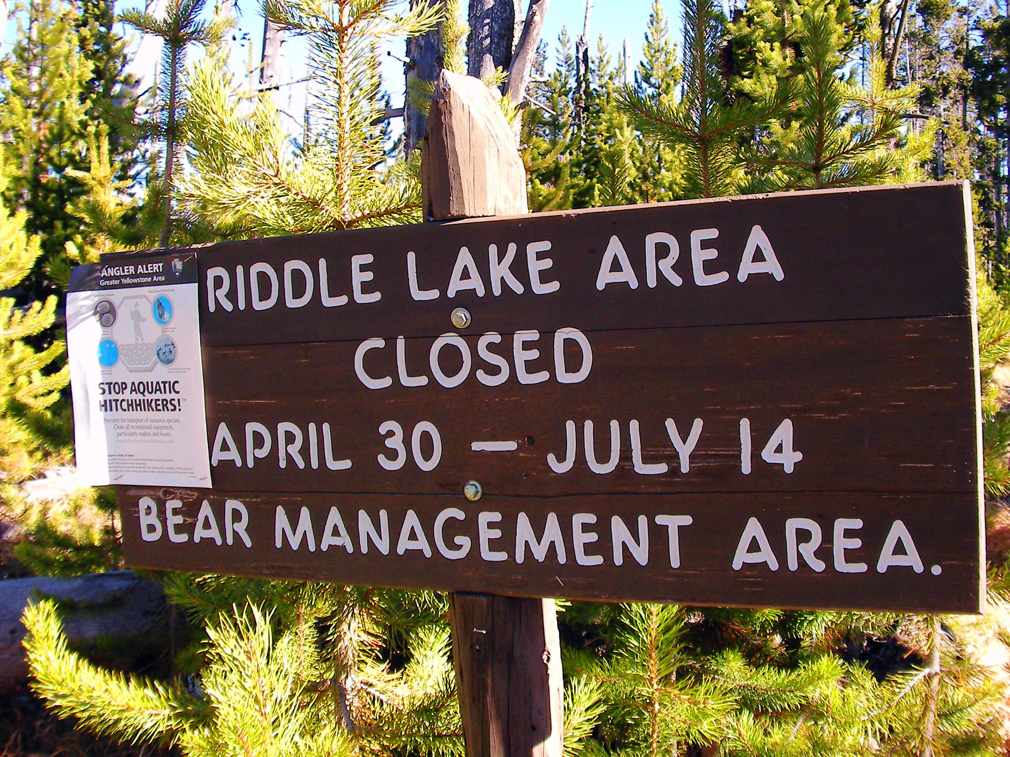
**Question:** Estimate the camera's range to the wooden plank @ (556, 577).
(A) 1974 millimetres (B) 515 millimetres (C) 1008 millimetres
**Answer:** C

**Question:** Pick the larger object: the paper flyer @ (137, 371) or the wooden plank @ (556, 577).
(A) the paper flyer (B) the wooden plank
**Answer:** B

**Question:** From the camera, how far is the paper flyer @ (137, 371)?
(A) 1756 millimetres (B) 1147 millimetres
**Answer:** B

